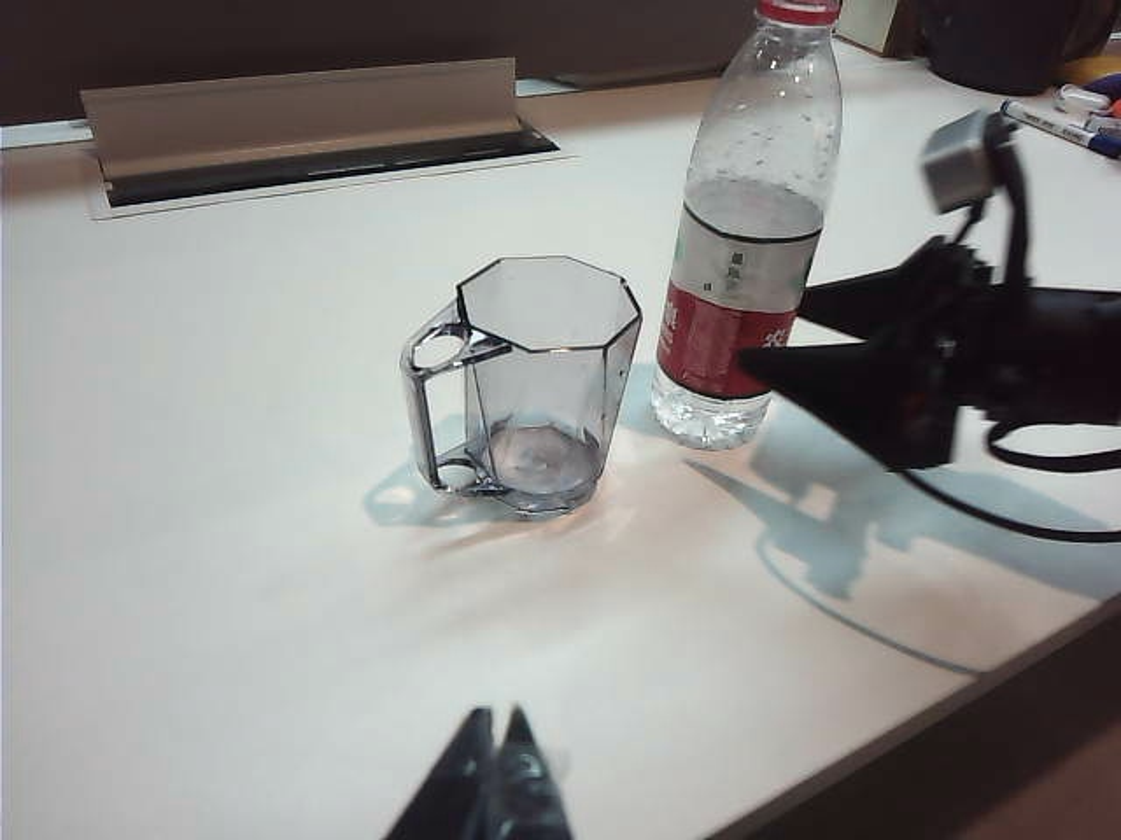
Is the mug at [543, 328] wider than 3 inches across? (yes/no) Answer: Yes
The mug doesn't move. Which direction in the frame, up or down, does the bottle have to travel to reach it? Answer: Down
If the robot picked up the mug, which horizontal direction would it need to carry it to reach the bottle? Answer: Right
